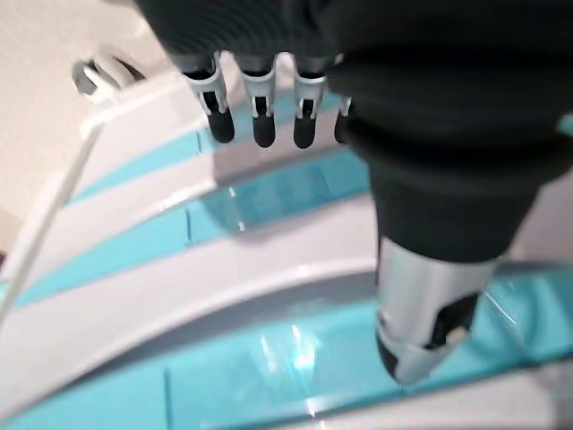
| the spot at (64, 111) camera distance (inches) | 25.2 |
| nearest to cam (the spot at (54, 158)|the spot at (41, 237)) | spot at (41, 237) |
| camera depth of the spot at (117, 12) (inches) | 20.8 |
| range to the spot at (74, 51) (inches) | 22.2 |
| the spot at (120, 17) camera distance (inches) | 21.0 |
